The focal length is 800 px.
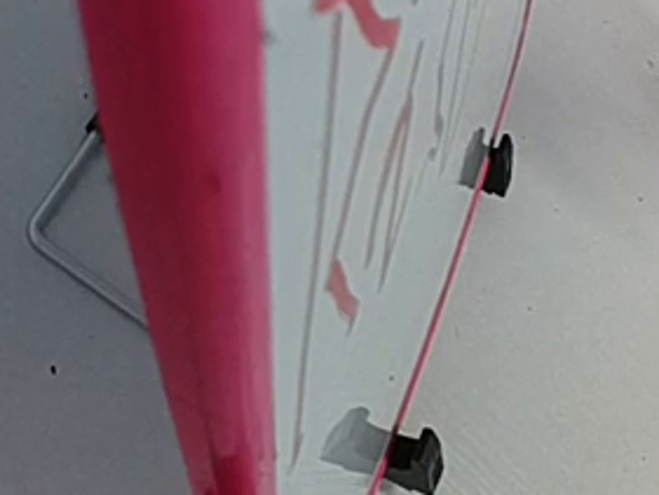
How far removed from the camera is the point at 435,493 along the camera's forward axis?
30.4 cm

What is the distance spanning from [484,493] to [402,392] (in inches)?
2.18

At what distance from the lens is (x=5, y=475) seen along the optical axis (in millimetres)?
233

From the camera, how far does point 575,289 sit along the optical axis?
395 millimetres

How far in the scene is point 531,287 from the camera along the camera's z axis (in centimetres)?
38.0

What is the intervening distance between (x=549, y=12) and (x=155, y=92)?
20.26 inches

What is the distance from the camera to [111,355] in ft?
0.881

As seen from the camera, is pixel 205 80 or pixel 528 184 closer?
pixel 205 80

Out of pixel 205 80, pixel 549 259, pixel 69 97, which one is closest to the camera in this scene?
pixel 205 80

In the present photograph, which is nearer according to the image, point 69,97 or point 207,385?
point 207,385

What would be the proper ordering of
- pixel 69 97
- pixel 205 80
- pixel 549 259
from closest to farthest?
pixel 205 80 < pixel 69 97 < pixel 549 259

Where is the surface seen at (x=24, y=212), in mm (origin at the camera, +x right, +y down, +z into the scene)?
(-111, -11, 276)

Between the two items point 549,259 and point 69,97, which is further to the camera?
point 549,259

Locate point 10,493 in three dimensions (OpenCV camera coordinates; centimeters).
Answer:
(-9.8, 8.0, 23.1)

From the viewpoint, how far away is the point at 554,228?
0.408m

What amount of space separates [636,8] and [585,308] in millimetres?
311

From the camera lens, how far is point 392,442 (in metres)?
0.293

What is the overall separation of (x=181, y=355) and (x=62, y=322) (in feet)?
0.734

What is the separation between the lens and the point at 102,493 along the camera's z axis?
24.6cm

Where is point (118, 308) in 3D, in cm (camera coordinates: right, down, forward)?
(-7.5, 2.3, 27.8)

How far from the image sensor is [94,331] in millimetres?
270

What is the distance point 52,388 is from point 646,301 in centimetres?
31.3

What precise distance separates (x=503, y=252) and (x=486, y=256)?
13 mm
